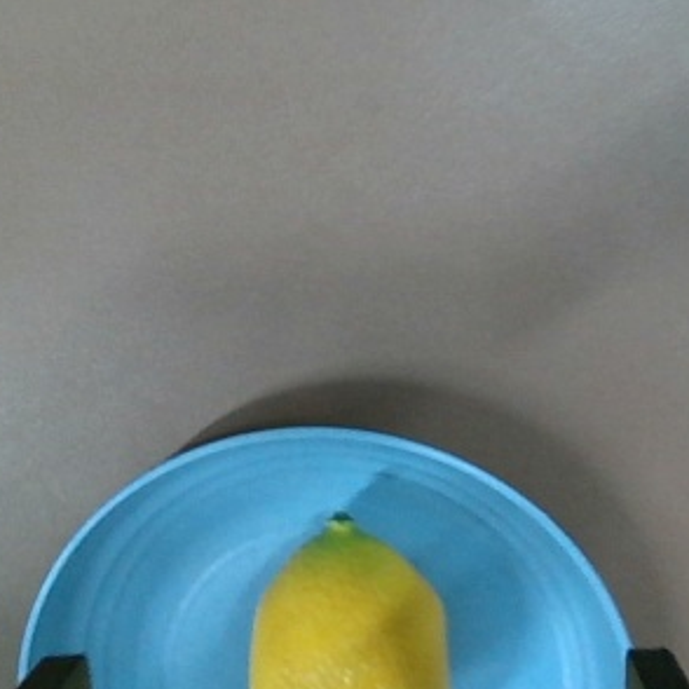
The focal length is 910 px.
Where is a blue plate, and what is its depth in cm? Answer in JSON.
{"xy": [134, 659], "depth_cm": 29.9}
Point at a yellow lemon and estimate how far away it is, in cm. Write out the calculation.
Pixel: (350, 683)
Edges: (249, 673), (448, 673)
Span in pixels = 448 - 249 = 199 px
True span: about 5.6 cm
Distance from the camera = focal length * true span / span in pixels = 910 * 5.6 / 199 = 25.6 cm
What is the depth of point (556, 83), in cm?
26.9
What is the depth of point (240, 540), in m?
0.290
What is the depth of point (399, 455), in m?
0.272
